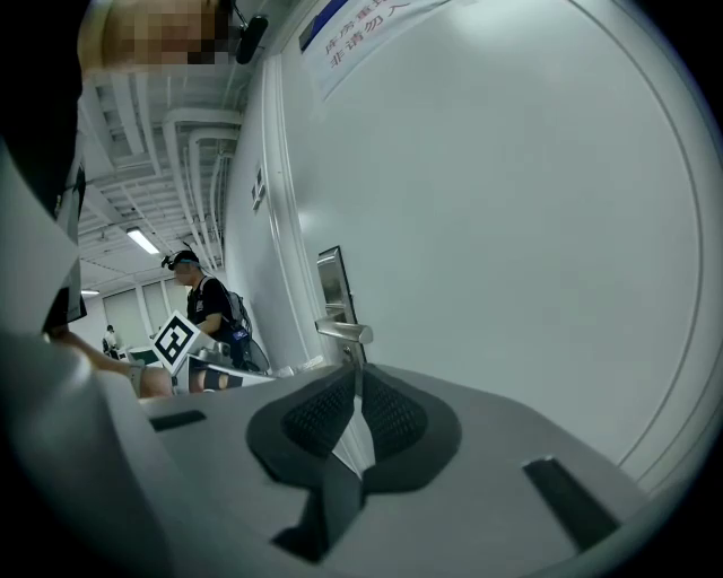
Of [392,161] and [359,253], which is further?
[359,253]

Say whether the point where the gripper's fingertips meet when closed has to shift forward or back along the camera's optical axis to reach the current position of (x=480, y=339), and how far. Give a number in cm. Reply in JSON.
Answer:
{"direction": "forward", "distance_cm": 5.0}

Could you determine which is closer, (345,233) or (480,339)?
(480,339)

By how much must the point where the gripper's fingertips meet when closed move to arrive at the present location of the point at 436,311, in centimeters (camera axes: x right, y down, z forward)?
(9.4, -2.2, 8.3)

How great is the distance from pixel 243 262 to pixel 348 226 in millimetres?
1091

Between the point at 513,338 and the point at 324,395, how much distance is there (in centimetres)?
17.6

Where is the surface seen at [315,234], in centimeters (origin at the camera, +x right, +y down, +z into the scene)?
(-9.3, -10.1, 32.8)

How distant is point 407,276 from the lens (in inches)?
8.15

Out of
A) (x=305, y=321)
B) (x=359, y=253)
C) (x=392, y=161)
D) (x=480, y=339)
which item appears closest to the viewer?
(x=480, y=339)

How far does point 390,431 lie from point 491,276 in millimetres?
152

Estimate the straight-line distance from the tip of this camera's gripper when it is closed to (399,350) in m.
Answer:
0.158

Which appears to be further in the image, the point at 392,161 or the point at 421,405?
the point at 392,161

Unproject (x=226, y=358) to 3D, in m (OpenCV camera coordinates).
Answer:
(-0.203, 0.111, 0.205)

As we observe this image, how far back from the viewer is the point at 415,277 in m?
0.200

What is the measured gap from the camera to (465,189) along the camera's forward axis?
0.441 ft

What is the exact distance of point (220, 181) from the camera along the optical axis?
1325 mm

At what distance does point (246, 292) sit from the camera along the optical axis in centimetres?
113.1

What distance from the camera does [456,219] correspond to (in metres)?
0.149

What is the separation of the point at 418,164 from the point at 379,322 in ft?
0.719

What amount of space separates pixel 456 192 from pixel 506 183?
47 millimetres

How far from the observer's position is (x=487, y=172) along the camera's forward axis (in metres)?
0.116

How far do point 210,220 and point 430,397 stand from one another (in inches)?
116.88

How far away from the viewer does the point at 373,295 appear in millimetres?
257

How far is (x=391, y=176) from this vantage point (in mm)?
187

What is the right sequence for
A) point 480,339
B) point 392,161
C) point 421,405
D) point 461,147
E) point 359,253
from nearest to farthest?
point 421,405, point 461,147, point 480,339, point 392,161, point 359,253

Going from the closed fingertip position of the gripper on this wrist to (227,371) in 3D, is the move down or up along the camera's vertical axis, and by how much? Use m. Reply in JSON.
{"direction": "down", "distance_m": 0.050}

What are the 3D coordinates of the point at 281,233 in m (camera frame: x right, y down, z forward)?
(-0.208, -0.134, 0.408)
